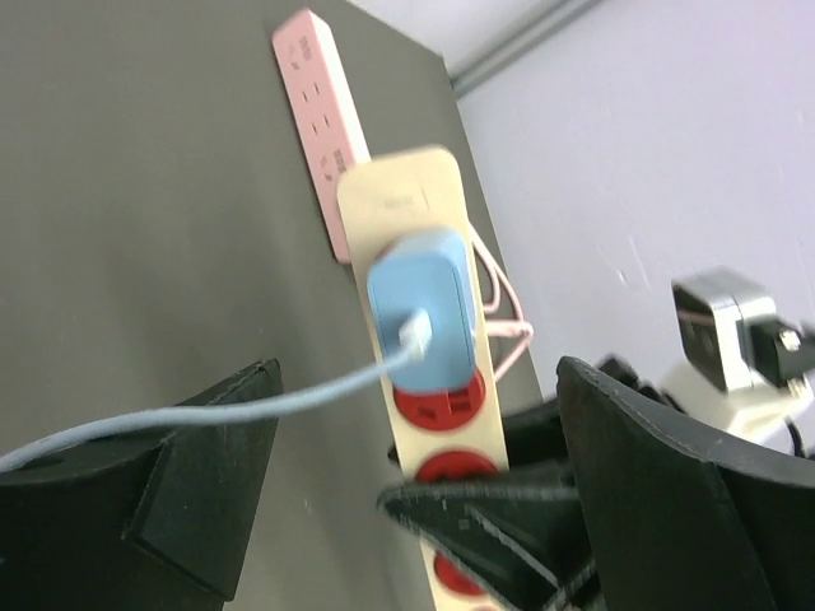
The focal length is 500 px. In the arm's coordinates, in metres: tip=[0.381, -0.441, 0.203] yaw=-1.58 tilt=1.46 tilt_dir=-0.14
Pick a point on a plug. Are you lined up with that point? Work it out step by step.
Plug: pixel (427, 320)
Where the gripper would land, going straight down: (417, 370)
Gap right in the image ≈ -0.010 m (measured parallel to the ground, though from here the point appears right of the landing spot)
Gap up in the image ≈ 0.009 m
Image right, in the arm's axes = (cos(yaw), sin(yaw)) = (cos(-1.58), sin(-1.58)) = (-0.009, -1.000)
Image up, in the arm's axes = (-sin(yaw), cos(yaw)) = (1.000, -0.009)
Move = gap right × image right + gap up × image up = -0.010 × (-0.009, -1.000) + 0.009 × (1.000, -0.009) = (0.009, 0.010) m
Goal = tip + move = (0.381, -0.441) + (0.009, 0.010) = (0.390, -0.431) m
Distance to move = √(0.009² + 0.010²) = 0.013 m
Lined up (within 0.02 m)? 0.013 < 0.02, so yes
